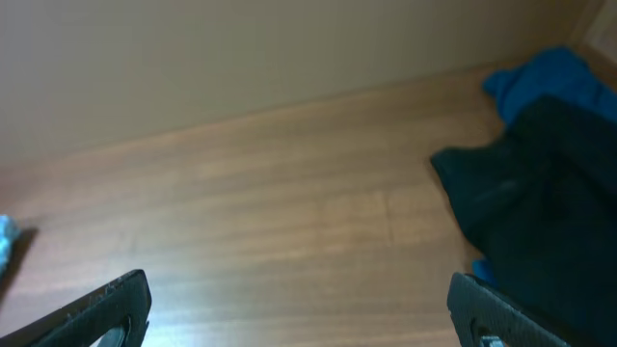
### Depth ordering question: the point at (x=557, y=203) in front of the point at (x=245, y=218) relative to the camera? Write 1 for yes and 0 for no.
1

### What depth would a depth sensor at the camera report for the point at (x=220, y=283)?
Approximately 46.2 centimetres

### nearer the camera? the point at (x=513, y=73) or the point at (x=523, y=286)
The point at (x=523, y=286)

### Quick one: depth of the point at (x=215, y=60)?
Approximately 62.6 centimetres

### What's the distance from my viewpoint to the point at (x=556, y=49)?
Approximately 55.9 centimetres

